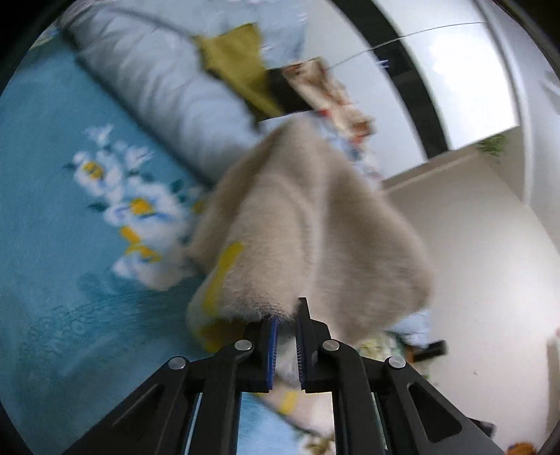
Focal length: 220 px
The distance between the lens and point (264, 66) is thirty centimetres.
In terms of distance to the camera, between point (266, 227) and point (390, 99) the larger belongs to point (390, 99).
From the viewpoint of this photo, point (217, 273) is eleven centimetres away.
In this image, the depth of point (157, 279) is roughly fifteen centimetres.
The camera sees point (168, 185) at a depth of eighteen centimetres.
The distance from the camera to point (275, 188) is fourteen centimetres.
